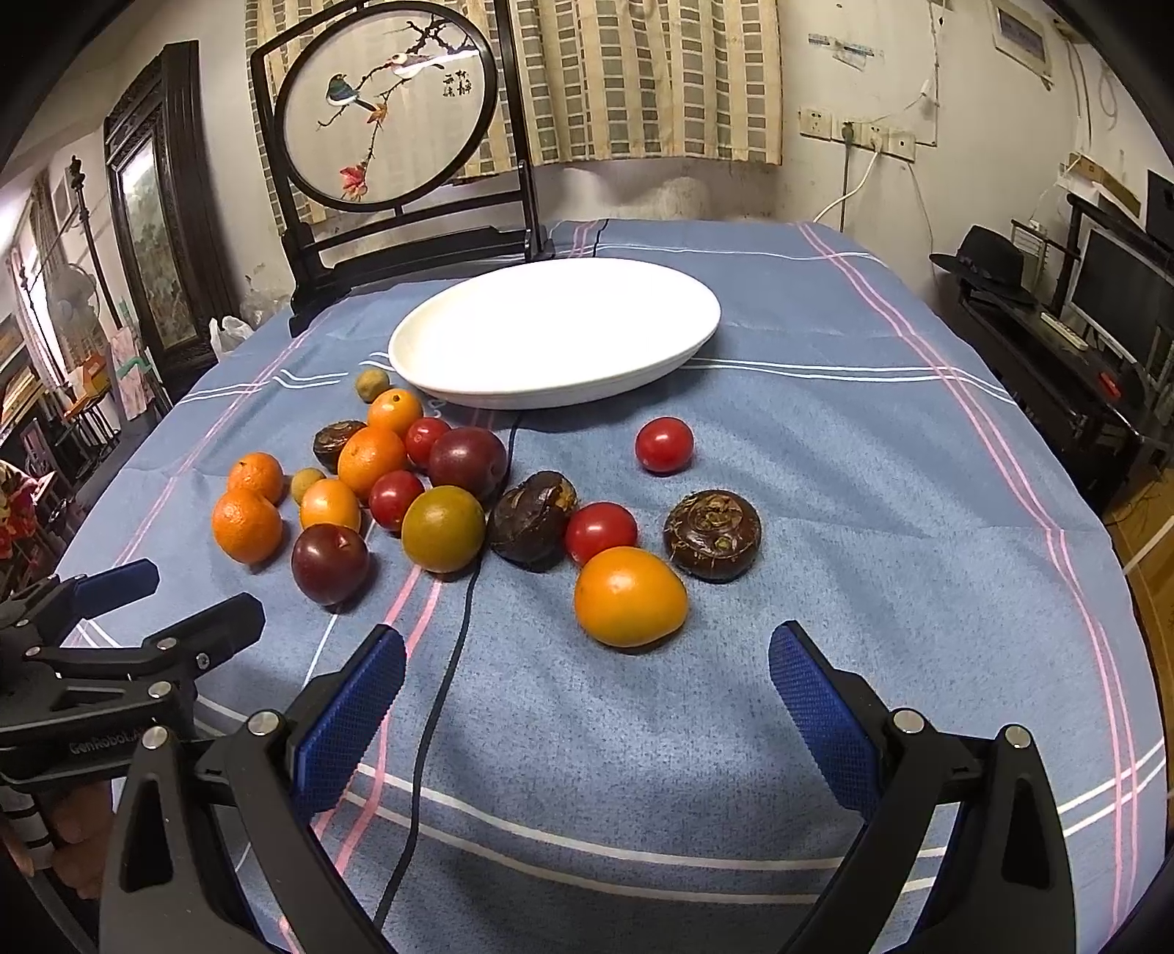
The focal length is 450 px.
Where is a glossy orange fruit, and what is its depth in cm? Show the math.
Pixel: (629, 597)
Edge pixels: (578, 621), (675, 573)
Size in the image = √((675 − 578)² + (621 − 573)²) = 108 px
Physical size ≈ 3.8 cm
Distance from the camera = focal length × physical size / size in the image = 450 × 3.8 / 108 = 15.8 cm
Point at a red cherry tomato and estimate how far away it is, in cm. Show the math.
Pixel: (596, 528)
Edge pixels: (564, 543), (632, 517)
Size in the image = √((632 − 564)² + (543 − 517)²) = 73 px
Physical size ≈ 3.0 cm
Distance from the camera = focal length × physical size / size in the image = 450 × 3.0 / 73 = 18.5 cm
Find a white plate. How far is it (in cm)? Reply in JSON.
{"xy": [556, 332], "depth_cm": 35.1}
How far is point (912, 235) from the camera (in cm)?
84.4
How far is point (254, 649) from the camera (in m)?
0.173
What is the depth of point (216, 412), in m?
0.363
